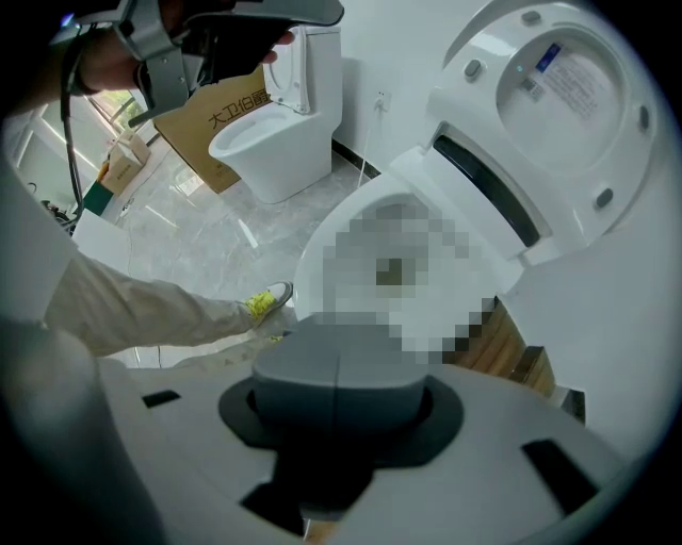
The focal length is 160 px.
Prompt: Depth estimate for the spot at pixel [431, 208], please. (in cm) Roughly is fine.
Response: 33 cm.

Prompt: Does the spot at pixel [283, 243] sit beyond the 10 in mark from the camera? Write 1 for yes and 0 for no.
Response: 1

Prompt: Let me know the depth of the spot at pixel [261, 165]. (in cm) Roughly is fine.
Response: 56 cm.

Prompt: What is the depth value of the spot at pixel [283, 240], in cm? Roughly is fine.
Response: 77 cm.

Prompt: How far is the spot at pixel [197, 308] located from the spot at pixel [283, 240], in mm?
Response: 516 mm.

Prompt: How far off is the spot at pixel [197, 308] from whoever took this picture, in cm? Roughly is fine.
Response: 32 cm.

